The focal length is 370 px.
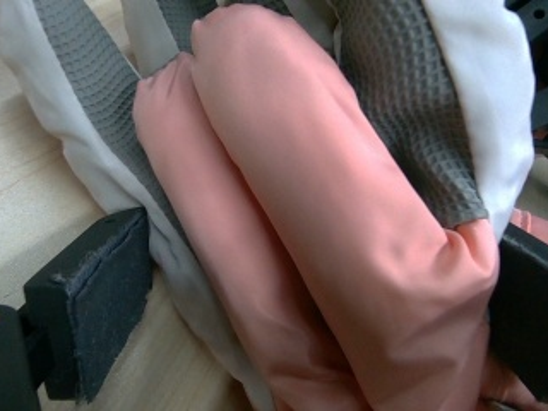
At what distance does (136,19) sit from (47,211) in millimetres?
54

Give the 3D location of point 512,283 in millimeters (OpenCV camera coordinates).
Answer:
(46, 15, 72)

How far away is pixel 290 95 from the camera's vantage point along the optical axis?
0.207 ft

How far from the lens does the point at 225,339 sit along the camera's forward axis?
8.9 centimetres

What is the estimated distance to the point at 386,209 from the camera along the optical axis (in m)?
0.061

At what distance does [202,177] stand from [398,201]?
3.7cm

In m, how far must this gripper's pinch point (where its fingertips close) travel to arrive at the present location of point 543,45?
0.099

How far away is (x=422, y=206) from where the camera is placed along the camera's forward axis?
64 millimetres

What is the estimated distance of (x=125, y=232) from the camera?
2.95 inches

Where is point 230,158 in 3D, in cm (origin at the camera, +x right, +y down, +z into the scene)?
(-0.9, -0.9, 7.4)

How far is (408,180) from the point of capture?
0.069m

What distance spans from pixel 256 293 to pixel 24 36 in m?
0.068

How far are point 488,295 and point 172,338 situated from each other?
0.245 feet

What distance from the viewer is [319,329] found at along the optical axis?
74mm

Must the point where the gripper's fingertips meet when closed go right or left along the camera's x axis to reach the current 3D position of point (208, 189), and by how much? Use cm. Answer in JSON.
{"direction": "left", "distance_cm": 2.0}

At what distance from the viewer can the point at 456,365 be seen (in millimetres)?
66

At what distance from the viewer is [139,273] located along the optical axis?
8.2 cm

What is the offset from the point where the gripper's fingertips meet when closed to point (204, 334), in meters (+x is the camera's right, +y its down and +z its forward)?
(-0.024, 0.025, -0.021)

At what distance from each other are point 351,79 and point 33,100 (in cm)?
6.7

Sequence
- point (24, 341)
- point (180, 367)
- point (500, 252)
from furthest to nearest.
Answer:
point (180, 367) > point (500, 252) > point (24, 341)

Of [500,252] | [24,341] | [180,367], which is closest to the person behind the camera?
[24,341]

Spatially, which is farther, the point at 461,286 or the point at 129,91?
the point at 129,91

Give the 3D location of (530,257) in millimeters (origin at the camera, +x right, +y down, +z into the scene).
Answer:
(47, 10, 69)

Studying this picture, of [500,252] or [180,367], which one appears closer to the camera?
[500,252]

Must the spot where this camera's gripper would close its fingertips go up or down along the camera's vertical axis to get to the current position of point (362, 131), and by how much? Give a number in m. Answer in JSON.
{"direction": "up", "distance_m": 0.020}

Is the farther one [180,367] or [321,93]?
[180,367]

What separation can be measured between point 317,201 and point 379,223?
0.011 m
